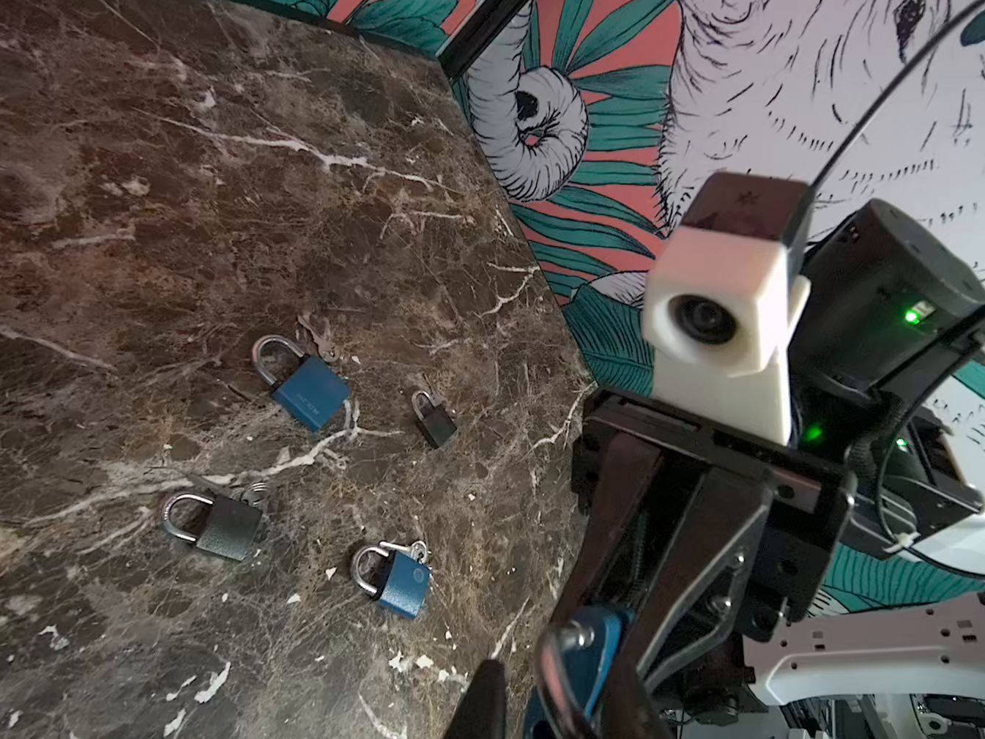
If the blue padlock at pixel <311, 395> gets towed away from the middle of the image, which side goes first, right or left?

left

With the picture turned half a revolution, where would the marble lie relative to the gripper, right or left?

right

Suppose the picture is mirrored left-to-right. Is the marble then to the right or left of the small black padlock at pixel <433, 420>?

right

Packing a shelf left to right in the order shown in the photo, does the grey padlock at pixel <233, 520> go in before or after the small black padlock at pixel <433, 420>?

before

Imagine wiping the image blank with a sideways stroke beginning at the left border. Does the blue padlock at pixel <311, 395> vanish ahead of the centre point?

yes

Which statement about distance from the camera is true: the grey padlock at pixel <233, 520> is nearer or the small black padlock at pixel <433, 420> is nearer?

the grey padlock is nearer

